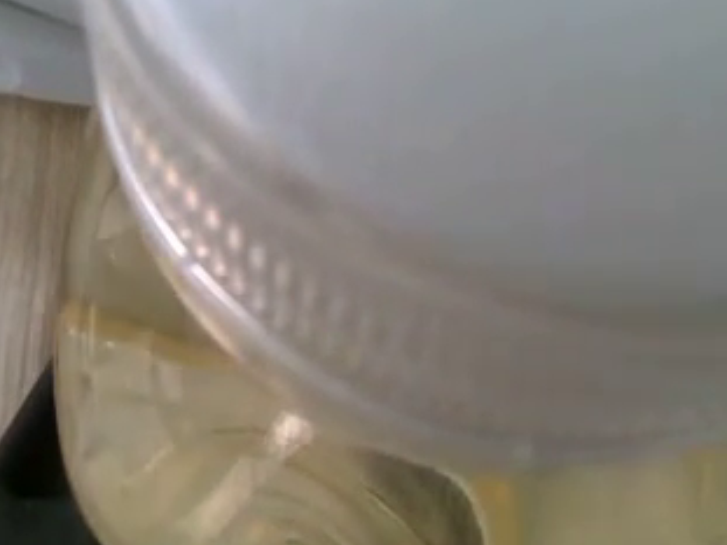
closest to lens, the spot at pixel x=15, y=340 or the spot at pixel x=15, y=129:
spot at pixel x=15, y=340
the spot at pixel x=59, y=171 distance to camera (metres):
0.29
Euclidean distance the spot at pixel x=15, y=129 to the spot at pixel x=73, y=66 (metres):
0.04
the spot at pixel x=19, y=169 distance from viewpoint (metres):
0.28
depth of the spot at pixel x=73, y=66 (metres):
0.27
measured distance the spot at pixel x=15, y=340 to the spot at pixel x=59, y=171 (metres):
0.08
